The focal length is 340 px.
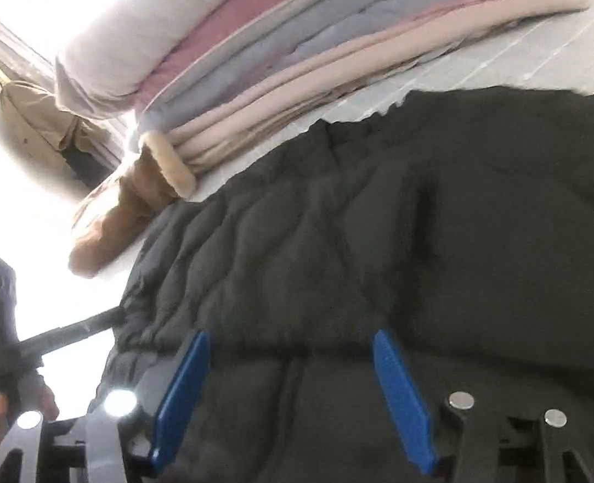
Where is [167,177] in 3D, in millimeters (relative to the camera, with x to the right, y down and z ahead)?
(-260, -132, 642)

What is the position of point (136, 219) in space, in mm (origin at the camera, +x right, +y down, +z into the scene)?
(-352, -51, 685)

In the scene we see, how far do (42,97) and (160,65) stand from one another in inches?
74.96

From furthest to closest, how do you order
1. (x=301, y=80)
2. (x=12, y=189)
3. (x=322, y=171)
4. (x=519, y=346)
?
(x=12, y=189), (x=301, y=80), (x=322, y=171), (x=519, y=346)

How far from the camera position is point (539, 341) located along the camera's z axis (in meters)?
0.150

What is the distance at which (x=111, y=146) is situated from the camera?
2155 millimetres

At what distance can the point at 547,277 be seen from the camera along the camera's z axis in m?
0.166

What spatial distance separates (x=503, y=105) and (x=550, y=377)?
27.4 centimetres

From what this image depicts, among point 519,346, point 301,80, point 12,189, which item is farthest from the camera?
point 12,189

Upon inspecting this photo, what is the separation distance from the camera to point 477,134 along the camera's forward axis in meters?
0.286

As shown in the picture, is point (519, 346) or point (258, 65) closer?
point (519, 346)

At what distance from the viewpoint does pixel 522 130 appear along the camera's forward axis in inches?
9.80

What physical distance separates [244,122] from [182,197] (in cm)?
19.8

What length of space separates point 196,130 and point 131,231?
267 millimetres

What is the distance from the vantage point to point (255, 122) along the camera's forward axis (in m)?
0.590

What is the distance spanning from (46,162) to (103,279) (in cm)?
174.8

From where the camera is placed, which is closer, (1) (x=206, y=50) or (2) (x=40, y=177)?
(1) (x=206, y=50)

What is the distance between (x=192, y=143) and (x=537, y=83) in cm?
61.9

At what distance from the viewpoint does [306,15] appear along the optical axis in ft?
1.502

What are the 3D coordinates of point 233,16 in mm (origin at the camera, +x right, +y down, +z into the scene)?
(-103, -372, 465)

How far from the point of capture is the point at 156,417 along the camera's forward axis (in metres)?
0.073

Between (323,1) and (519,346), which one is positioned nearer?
(519,346)

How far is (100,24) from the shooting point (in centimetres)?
41.6
